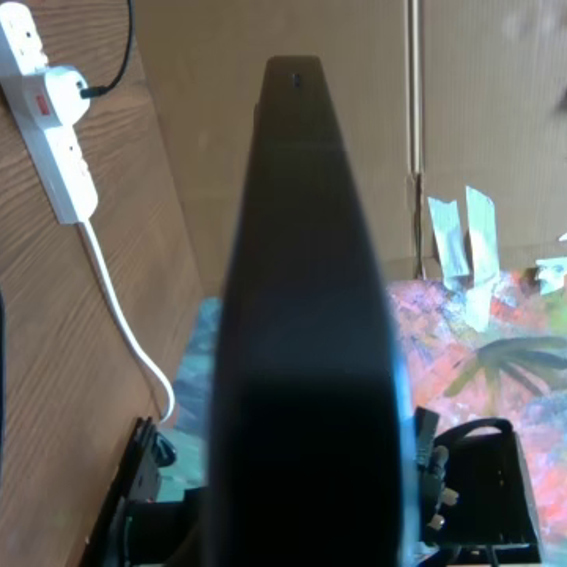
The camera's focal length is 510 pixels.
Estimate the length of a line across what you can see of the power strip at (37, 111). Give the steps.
Real size ≈ 6.2 cm
Endpoints: (16, 121), (76, 95)
Size in the image = √((76 - 16)² + (121 - 95)²) = 65 px
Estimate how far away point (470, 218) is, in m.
0.96
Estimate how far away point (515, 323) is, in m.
1.08
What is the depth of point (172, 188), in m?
0.91
